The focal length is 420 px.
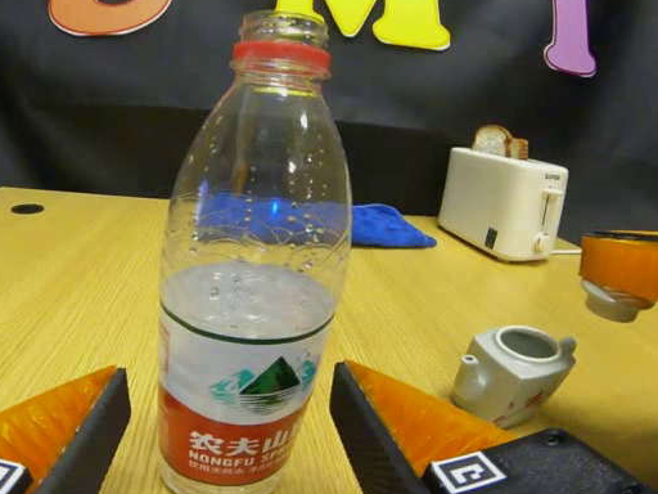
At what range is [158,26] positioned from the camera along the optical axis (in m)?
0.539

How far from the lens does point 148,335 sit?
26.3cm

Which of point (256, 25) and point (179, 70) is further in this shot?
point (179, 70)

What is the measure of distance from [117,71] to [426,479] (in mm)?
707

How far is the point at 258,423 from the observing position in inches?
4.60

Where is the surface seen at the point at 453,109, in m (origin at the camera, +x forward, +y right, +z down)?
(0.660, 0.227, -0.260)

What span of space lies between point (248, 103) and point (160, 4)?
2.122 feet

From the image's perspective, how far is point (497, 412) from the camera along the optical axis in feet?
0.643

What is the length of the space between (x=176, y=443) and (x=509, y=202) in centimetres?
49.8

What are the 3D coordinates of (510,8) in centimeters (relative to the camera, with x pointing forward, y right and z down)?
(61.3, 38.6, -49.3)

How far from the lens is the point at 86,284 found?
311 mm

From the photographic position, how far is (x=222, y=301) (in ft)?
0.335

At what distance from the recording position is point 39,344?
0.216 metres

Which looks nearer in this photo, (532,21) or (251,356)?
(251,356)

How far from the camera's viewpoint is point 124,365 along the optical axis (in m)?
0.222

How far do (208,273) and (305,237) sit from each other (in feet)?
0.088

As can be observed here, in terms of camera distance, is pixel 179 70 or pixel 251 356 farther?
pixel 179 70

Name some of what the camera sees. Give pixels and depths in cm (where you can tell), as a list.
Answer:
- clear water bottle (253, 277)
- teapot lid (607, 304)
- small white teapot (510, 367): 19.0 cm
